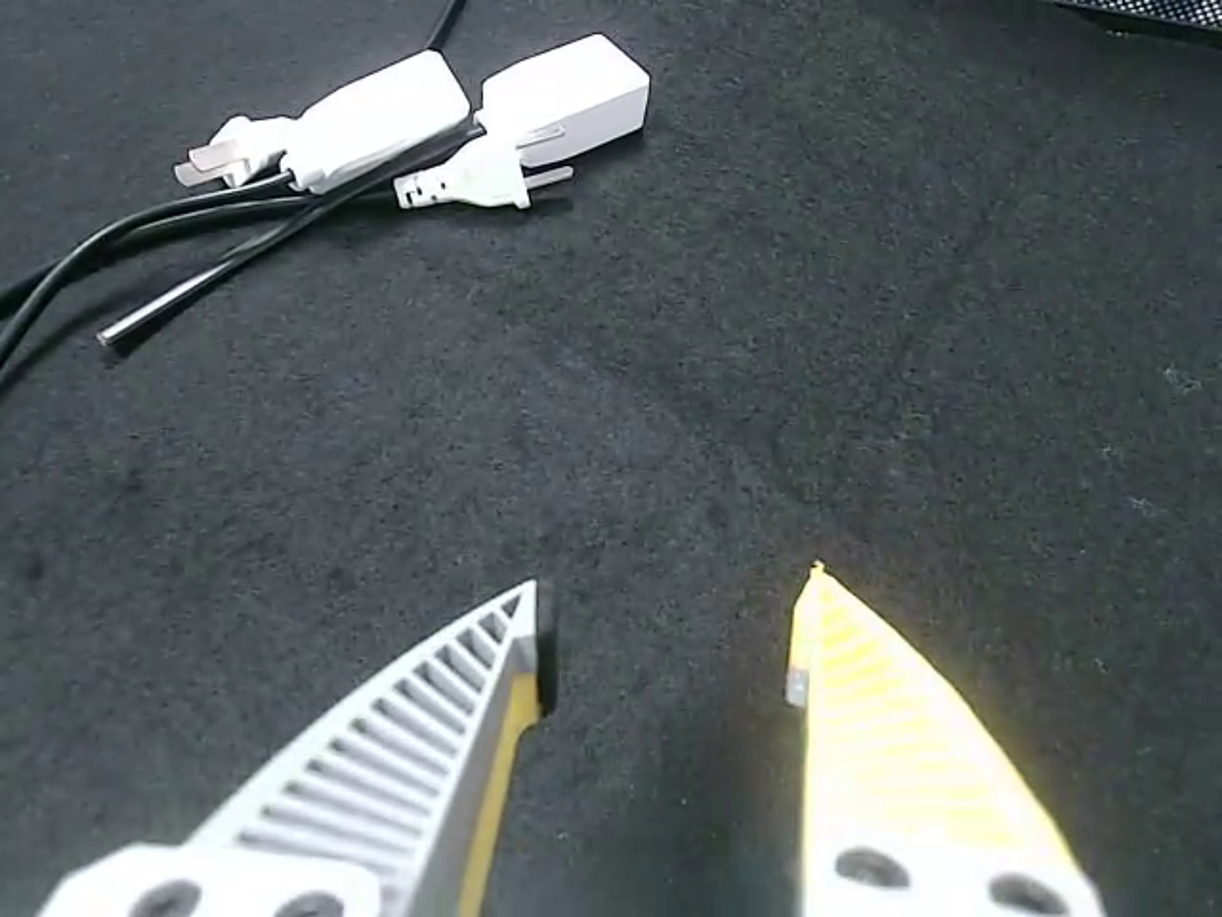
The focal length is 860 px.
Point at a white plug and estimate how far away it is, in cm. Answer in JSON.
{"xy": [482, 176], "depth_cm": 24.2}
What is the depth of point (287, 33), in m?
0.280
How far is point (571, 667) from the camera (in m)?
0.181
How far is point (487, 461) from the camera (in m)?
0.205
